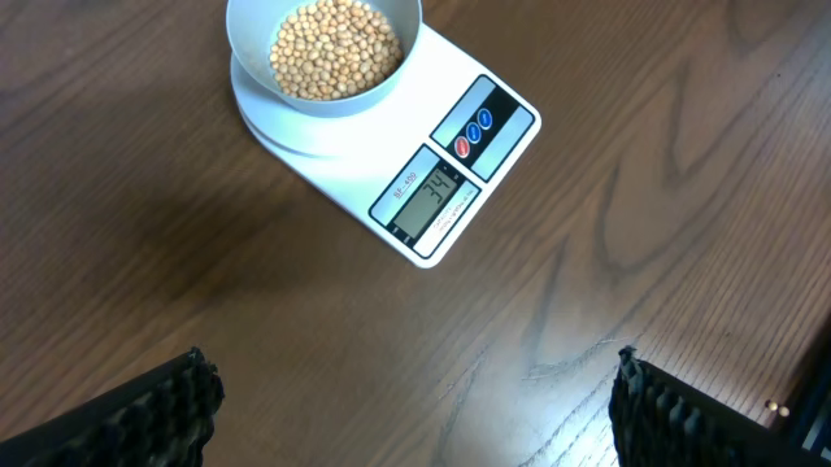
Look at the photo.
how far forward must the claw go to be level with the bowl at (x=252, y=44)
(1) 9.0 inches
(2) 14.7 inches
1
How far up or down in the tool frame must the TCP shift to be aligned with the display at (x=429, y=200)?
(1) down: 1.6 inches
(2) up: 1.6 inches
1
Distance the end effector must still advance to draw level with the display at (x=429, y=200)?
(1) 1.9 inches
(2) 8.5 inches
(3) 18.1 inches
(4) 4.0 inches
2
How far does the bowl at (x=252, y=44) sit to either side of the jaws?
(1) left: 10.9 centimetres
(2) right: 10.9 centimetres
1
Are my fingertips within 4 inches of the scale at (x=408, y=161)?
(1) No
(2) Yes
1
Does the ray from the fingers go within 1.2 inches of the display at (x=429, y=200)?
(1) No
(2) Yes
1
